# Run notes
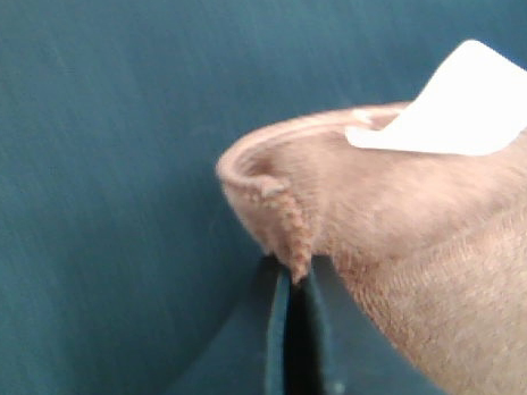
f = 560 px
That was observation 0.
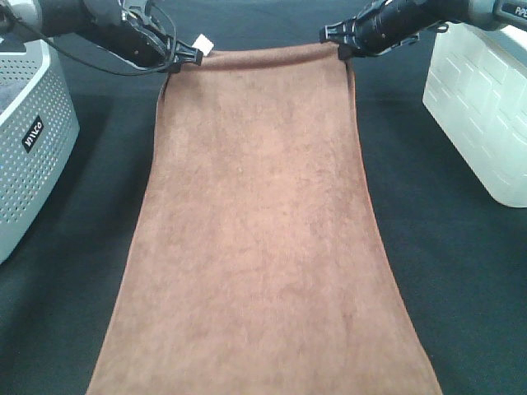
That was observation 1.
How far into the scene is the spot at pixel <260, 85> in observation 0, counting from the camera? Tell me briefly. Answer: Close to 0.277 m.
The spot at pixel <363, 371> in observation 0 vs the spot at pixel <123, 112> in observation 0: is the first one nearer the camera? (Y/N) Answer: Y
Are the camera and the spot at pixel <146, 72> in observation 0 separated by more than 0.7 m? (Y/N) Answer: N
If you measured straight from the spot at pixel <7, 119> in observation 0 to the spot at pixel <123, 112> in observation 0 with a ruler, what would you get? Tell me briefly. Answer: Looks like 0.052 m.
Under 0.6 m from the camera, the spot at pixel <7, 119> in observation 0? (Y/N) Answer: Y
